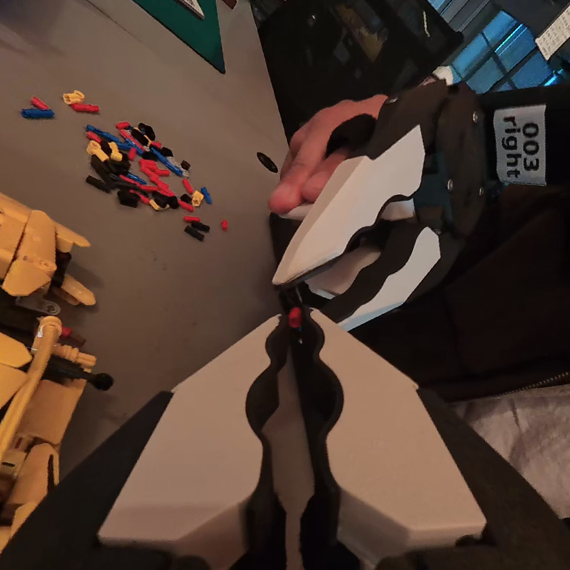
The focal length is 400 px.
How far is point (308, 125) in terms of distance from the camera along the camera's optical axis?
24.0 centimetres

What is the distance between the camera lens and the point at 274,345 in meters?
0.115

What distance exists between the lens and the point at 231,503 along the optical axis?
2.50 inches

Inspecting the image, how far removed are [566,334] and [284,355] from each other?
0.249 metres

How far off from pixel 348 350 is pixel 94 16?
1.747 ft

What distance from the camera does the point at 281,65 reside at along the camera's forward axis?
4.092 feet

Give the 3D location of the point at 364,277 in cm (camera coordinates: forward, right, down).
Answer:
(18.9, 3.8, -0.2)

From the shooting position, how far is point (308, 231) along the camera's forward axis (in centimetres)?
16.0

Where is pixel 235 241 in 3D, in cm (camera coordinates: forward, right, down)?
(39.2, -4.6, -3.7)

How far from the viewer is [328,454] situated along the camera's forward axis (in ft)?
0.242

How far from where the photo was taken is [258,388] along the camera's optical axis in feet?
0.309

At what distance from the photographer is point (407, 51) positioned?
114.1cm

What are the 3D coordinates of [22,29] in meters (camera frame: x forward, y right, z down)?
(0.381, -0.216, -0.204)

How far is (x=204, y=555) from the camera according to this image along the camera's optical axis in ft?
0.193
